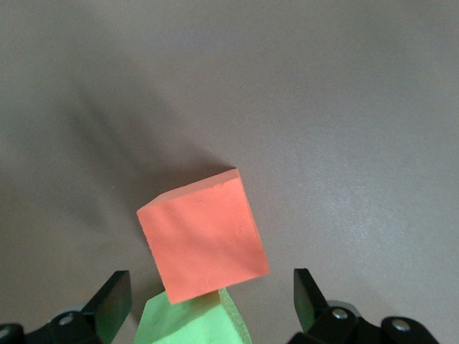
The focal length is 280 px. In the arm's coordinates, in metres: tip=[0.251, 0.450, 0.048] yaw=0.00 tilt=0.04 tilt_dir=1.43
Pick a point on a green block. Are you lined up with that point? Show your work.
Green block: pixel (193, 319)
Spot straight below the gripper: (212, 274)
Error right in the image ≈ -0.012 m
Error up in the image ≈ -0.025 m
Image right, in the arm's axes = (cos(yaw), sin(yaw)) = (cos(0.00), sin(0.00)) = (1.000, 0.000)
Image up, in the arm's axes = (-sin(yaw), cos(yaw)) = (0.000, 1.000)
Move = error right × image right + error up × image up = -0.012 × (1.000, 0.000) + (-0.025) × (0.000, 1.000) = (-0.012, -0.025) m
Goal = tip + move = (0.251, 0.450) + (-0.012, -0.025) = (0.239, 0.425) m
Length of the move = √((-0.012)² + (-0.025)²) = 0.028 m
Lined up (within 0.02 m)? 0.028 ≥ 0.02, so no
